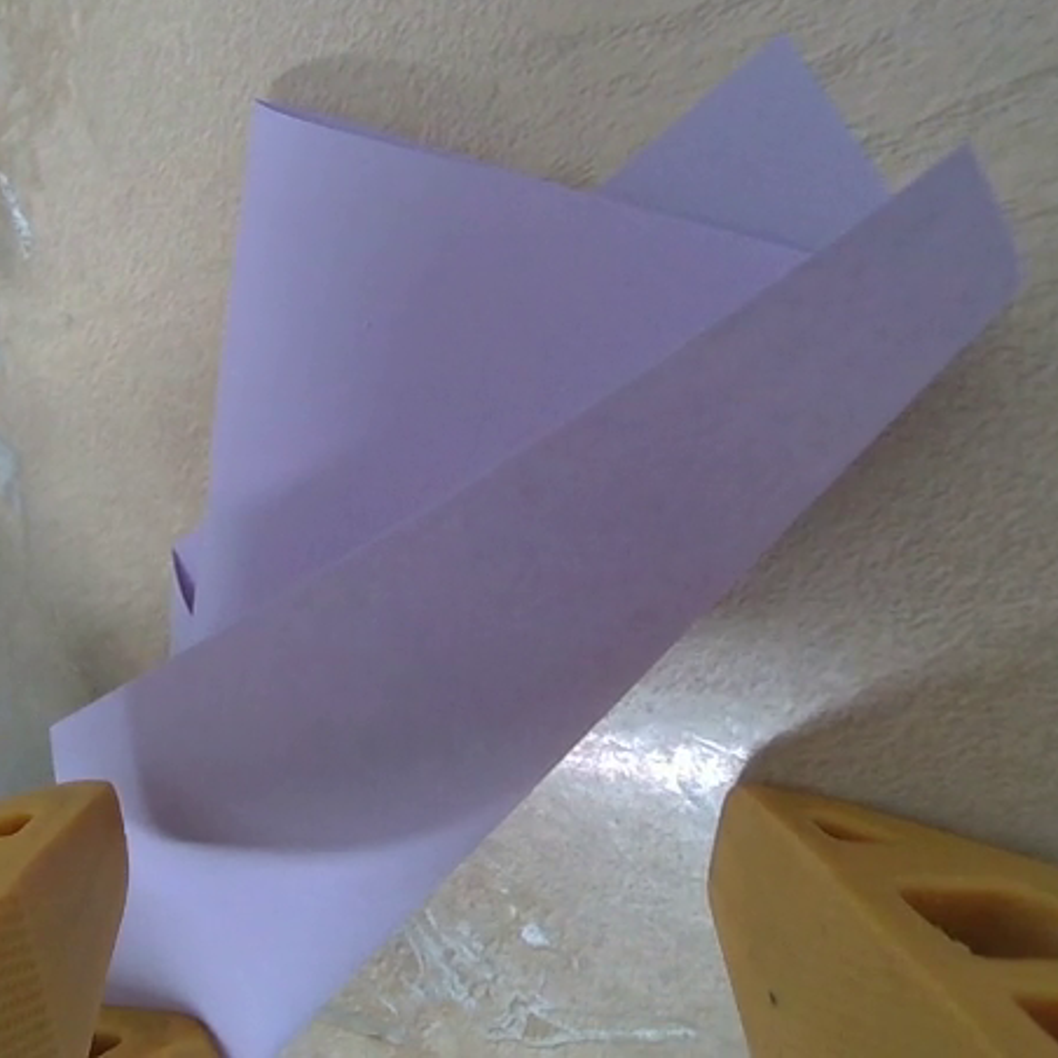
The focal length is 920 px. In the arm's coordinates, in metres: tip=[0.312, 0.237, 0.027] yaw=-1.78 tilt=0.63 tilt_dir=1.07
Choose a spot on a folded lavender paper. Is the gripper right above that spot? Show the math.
Folded lavender paper: pixel (541, 520)
Going straight down, the gripper lands at: (424, 823)
Offset right in the picture ≈ 0.009 m
Offset up in the picture ≈ 0.034 m
Picture right, in the arm's axes = (cos(yaw), sin(yaw)) = (cos(-1.78), sin(-1.78)) = (-0.208, -0.978)
Picture up, in the arm's axes = (-sin(yaw), cos(yaw)) = (0.978, -0.208)
Move = offset right × picture right + offset up × picture up = 0.009 × (-0.208, -0.978) + 0.034 × (0.978, -0.208) = (0.031, -0.016) m
Target = tip + move = (0.312, 0.237) + (0.031, -0.016) = (0.343, 0.221) m
Distance to move = √(0.031² + (-0.016)²) = 0.035 m
Lined up (within 0.02 m)? 0.035 ≥ 0.02, so no
